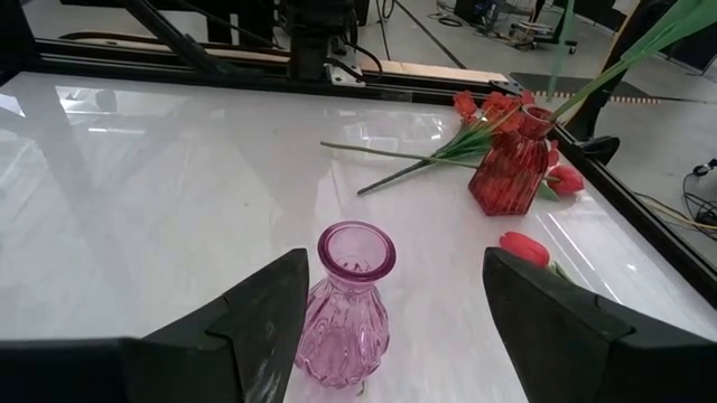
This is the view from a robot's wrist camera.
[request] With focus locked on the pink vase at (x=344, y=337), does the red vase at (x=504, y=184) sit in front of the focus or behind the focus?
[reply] behind the focus
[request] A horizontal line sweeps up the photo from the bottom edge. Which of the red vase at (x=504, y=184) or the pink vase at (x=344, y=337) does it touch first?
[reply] the pink vase
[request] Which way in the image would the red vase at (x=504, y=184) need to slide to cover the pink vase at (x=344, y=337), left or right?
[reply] left
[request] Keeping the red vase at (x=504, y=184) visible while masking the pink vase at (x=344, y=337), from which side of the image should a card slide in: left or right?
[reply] left
